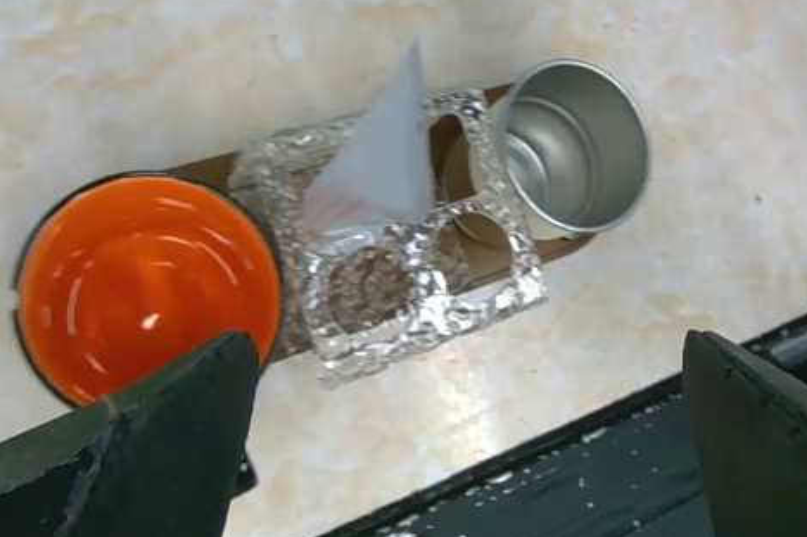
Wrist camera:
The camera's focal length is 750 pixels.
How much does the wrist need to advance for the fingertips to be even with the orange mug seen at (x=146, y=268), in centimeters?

12.5 centimeters

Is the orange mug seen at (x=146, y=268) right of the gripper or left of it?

left

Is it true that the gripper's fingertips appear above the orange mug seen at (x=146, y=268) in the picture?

no

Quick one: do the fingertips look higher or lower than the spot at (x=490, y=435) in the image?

higher

